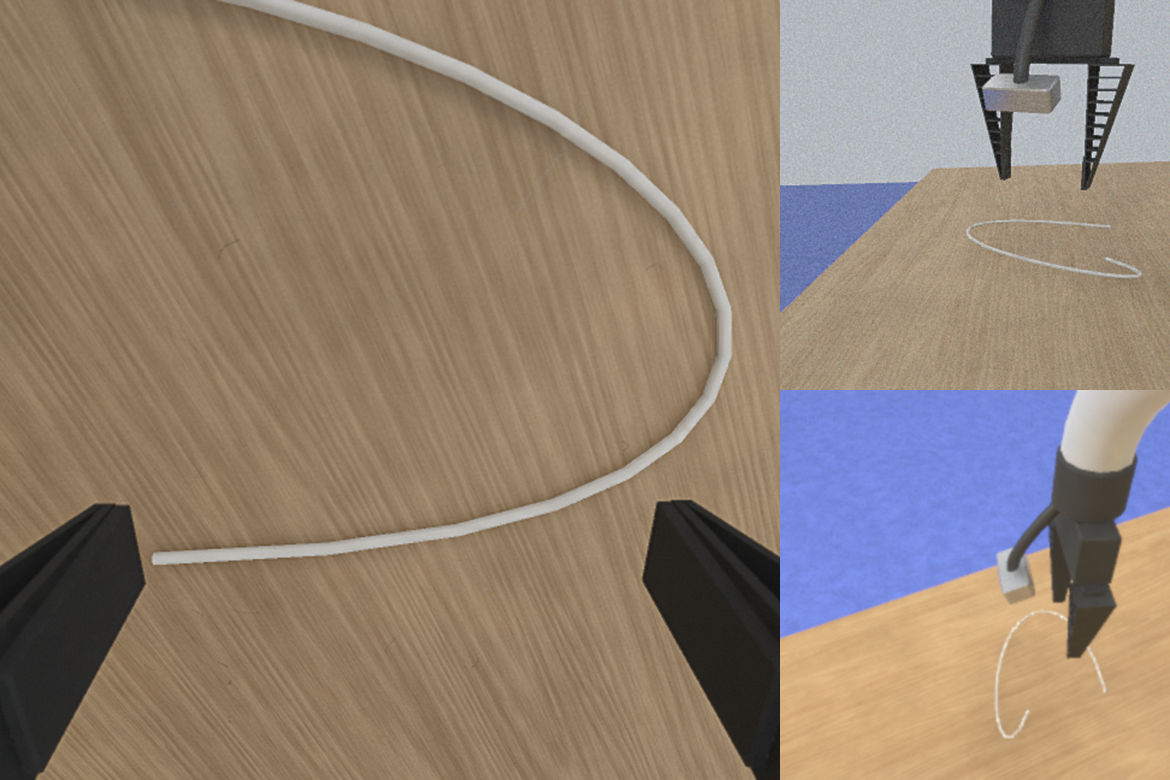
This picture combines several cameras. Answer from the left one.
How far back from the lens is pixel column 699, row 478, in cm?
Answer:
Roughly 16.9 cm.
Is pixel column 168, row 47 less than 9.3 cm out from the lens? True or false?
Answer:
false
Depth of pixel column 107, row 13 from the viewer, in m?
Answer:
Maybe 0.119 m.
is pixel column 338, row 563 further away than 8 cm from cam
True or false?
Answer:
true
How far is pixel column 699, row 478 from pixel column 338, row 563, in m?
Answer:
approx 0.104 m
